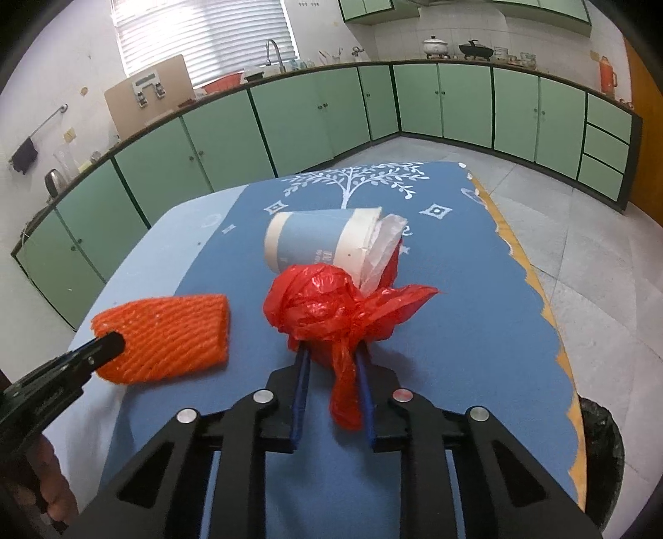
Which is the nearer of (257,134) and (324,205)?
(324,205)

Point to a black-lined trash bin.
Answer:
[601, 456]

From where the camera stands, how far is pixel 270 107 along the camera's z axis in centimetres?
130.1

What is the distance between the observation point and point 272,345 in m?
0.166

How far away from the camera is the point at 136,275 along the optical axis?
0.287m

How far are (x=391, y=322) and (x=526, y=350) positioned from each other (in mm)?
99

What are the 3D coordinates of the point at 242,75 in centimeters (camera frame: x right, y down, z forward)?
(-56.1, -130.7, 113.1)

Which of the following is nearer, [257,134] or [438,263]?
[438,263]

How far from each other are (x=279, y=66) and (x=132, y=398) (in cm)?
231.3

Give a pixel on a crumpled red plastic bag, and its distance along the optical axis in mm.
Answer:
(327, 307), 111 mm

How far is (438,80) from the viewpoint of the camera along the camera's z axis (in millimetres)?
1452

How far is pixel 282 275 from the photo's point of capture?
125 millimetres

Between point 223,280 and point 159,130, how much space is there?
4.552ft

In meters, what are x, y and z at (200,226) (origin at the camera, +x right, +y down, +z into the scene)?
(-0.190, -0.081, 0.328)

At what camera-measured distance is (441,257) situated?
0.190 m

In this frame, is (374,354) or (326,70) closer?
(374,354)

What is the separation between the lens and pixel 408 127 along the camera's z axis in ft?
6.662

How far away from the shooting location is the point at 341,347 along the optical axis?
0.352ft

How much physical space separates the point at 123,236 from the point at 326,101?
1621 millimetres
